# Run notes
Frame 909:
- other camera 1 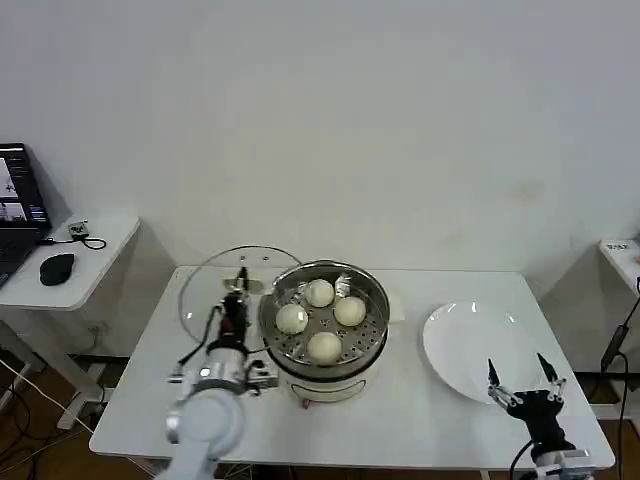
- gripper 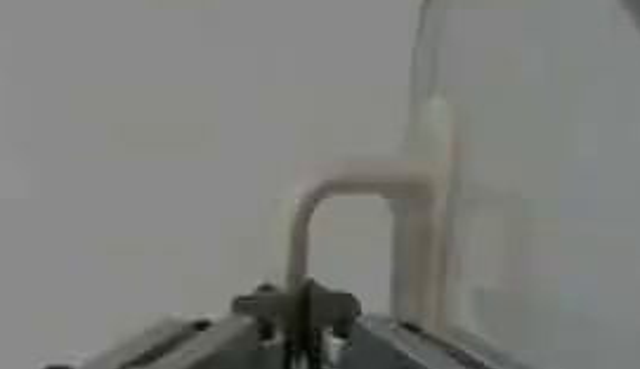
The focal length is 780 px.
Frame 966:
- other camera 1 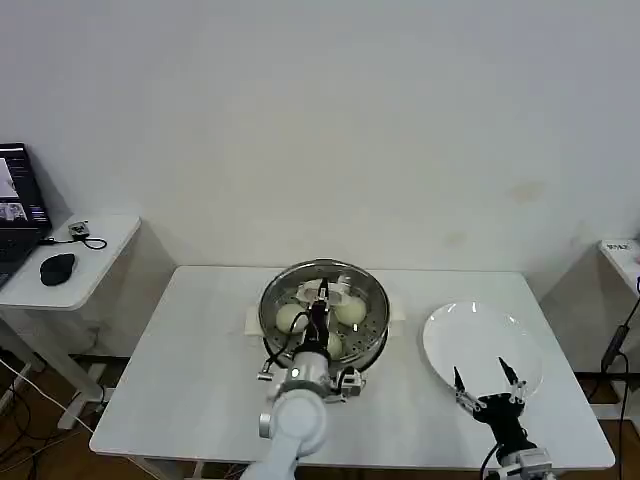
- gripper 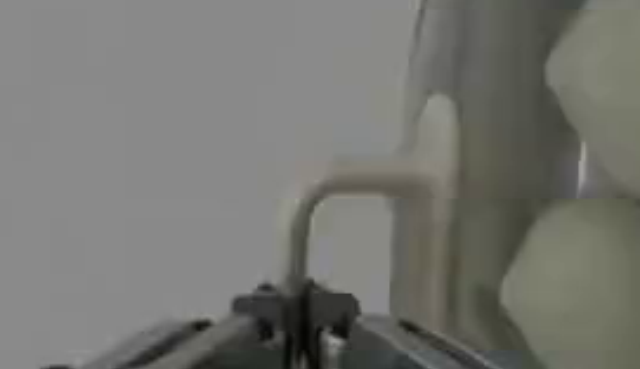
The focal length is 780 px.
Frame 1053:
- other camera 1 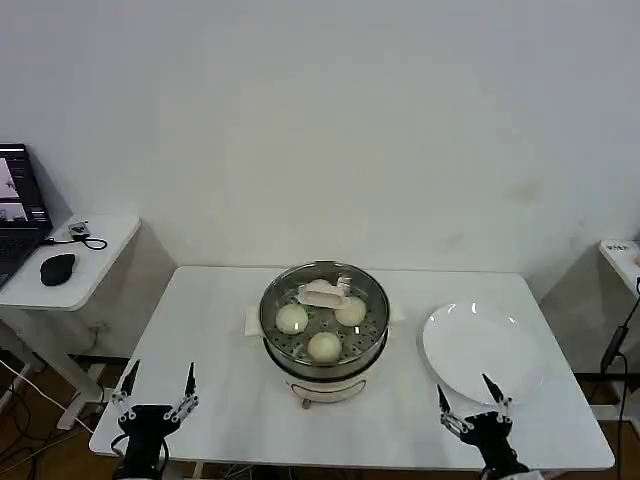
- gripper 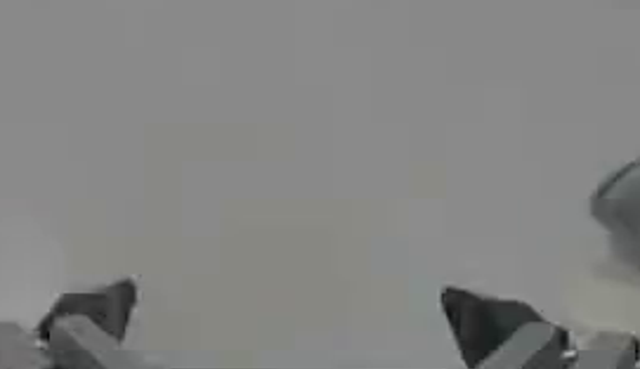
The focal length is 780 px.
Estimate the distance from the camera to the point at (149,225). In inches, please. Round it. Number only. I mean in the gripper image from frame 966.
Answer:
21
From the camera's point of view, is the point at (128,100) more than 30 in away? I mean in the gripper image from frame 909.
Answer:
No.
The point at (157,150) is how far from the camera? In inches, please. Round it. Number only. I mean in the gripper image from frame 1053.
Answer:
30
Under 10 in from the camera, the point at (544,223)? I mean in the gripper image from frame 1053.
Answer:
No.
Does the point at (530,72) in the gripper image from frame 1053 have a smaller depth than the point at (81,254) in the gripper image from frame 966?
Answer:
No.
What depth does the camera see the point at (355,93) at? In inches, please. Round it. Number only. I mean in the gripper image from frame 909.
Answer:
22
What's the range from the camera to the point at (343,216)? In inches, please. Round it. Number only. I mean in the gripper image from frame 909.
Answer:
23
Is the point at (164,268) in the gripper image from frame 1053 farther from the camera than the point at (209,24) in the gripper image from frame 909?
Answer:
Yes.
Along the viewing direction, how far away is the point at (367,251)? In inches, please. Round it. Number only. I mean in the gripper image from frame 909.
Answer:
23
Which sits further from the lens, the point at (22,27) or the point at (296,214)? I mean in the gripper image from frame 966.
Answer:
point at (22,27)
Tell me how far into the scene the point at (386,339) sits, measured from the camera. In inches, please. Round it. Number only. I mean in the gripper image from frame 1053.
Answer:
30
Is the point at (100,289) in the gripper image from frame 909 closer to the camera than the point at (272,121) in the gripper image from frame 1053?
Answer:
Yes.
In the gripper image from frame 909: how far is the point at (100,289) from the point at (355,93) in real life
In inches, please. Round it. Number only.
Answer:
10
